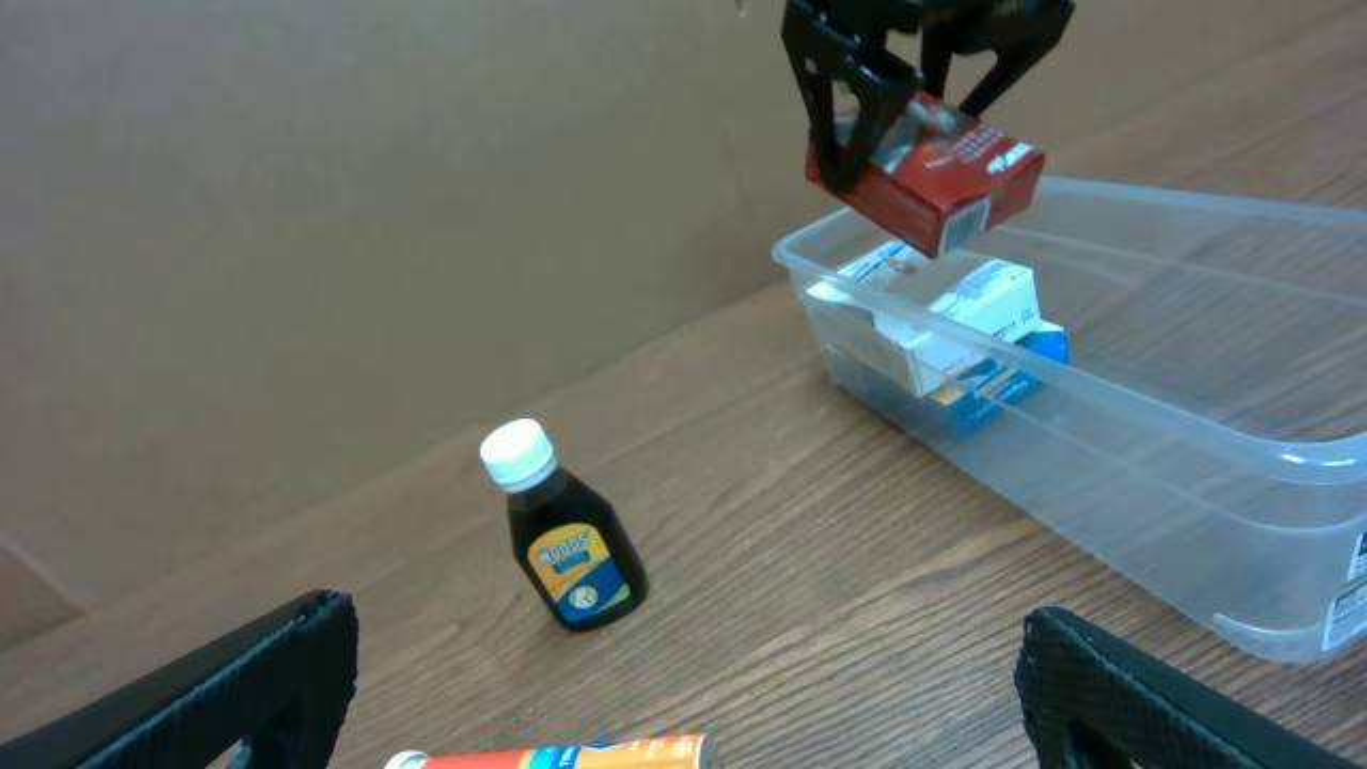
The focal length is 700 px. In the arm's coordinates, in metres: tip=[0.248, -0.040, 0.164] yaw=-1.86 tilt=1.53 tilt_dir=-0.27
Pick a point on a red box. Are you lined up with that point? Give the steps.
Red box: at (962, 182)
Going straight down, the gripper lands: below the picture
Offset right in the picture ≈ 0.117 m
Offset up in the picture ≈ 0.244 m
Picture right, in the arm's axes = (cos(yaw), sin(yaw)) = (cos(-1.86), sin(-1.86)) = (-0.285, -0.958)
Picture up, in the arm's axes = (-sin(yaw), cos(yaw)) = (0.958, -0.285)
Move = offset right · picture right + offset up · picture up = 0.117 · (-0.285, -0.958) + 0.244 · (0.958, -0.285) = (0.200, -0.182) m
Goal = tip + move = (0.248, -0.040) + (0.200, -0.182) = (0.448, -0.222) m
Length of the move = √(0.200² + (-0.182)²) = 0.270 m
Lined up (within 0.02 m)? 0.270 ≥ 0.02, so no
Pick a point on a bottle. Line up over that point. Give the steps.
Bottle: at (571, 545)
Going straight down, the gripper lands: below the picture
Offset right in the picture ≈ -0.099 m
Offset up in the picture ≈ 0.180 m
Picture right, in the arm's axes = (cos(yaw), sin(yaw)) = (cos(-1.86), sin(-1.86)) = (-0.285, -0.958)
Picture up, in the arm's axes = (-sin(yaw), cos(yaw)) = (0.958, -0.285)
Move = offset right · picture right + offset up · picture up = -0.099 · (-0.285, -0.958) + 0.180 · (0.958, -0.285) = (0.201, 0.044) m
Goal = tip + move = (0.248, -0.040) + (0.201, 0.044) = (0.449, 0.004) m
Length of the move = √(0.201² + 0.044²) = 0.206 m
Lined up before moving (within 0.02 m)? 0.206 ≥ 0.02, so no
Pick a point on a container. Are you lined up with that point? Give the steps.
Container: at (1180, 451)
Going straight down, the gripper lands: below the picture
Offset right in the picture ≈ 0.126 m
Offset up in the picture ≈ 0.105 m
Picture right, in the arm's axes = (cos(yaw), sin(yaw)) = (cos(-1.86), sin(-1.86)) = (-0.285, -0.958)
Picture up, in the arm's axes = (-sin(yaw), cos(yaw)) = (0.958, -0.285)
Move = offset right · picture right + offset up · picture up = 0.126 · (-0.285, -0.958) + 0.105 · (0.958, -0.285) = (0.065, -0.151) m
Goal = tip + move = (0.248, -0.040) + (0.065, -0.151) = (0.313, -0.191) m
Length of the move = √(0.065² + (-0.151)²) = 0.164 m
Lined up (within 0.02 m)? 0.164 ≥ 0.02, so no
